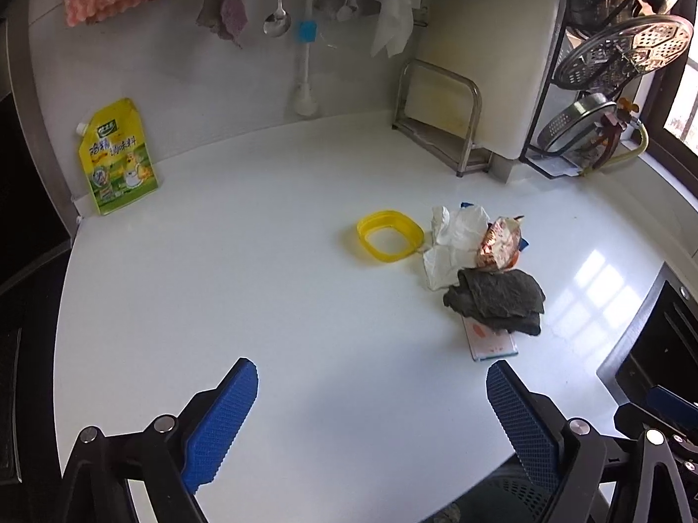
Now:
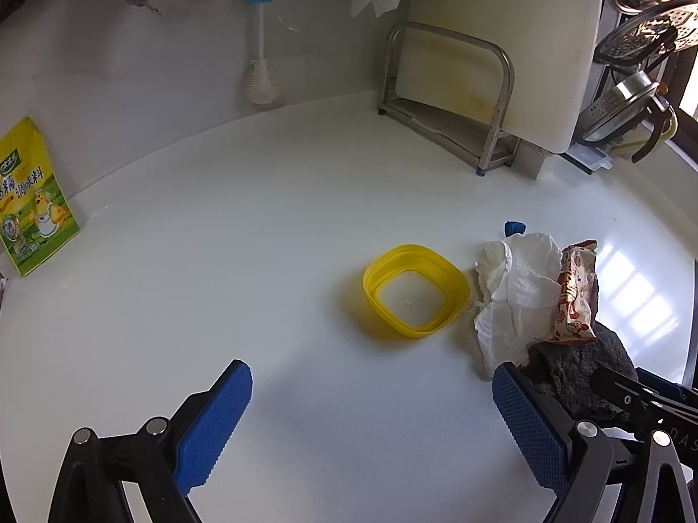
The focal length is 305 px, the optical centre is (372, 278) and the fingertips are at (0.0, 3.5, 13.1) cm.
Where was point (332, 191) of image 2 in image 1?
[347, 178]
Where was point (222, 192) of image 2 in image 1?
[272, 172]
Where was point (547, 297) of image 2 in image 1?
[474, 243]
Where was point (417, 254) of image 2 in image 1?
[395, 217]
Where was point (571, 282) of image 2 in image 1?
[492, 236]
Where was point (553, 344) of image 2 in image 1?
[474, 270]
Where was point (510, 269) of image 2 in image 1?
[447, 223]
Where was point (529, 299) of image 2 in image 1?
[461, 244]
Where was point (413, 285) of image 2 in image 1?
[390, 234]
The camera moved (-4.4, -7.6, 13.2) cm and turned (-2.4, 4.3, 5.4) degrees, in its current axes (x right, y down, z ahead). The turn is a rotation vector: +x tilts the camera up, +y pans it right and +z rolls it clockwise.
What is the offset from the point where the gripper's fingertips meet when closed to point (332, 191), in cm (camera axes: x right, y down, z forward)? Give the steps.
In image 1: (347, 178)
Lens distortion: too large to triangulate
Depth ≈ 30.5 cm
Right of the camera ≈ -4.2 cm
Down from the camera ≈ -9.0 cm
Offset = (right, down, depth) - fingertips = (-4.2, -9.0, 30.5) - (0.0, 3.5, 13.1) = (-4.2, -12.5, 17.4) cm
Is that point where the fingertips would close? no
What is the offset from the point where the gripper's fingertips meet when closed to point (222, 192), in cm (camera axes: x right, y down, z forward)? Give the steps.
In image 1: (272, 172)
Lens distortion: too large to triangulate
Depth ≈ 29.5 cm
Right of the camera ≈ -16.5 cm
Down from the camera ≈ -9.5 cm
Offset = (right, down, depth) - fingertips = (-16.5, -9.5, 29.5) - (0.0, 3.5, 13.1) = (-16.5, -13.0, 16.4) cm
Is that point where the fingertips would close? no
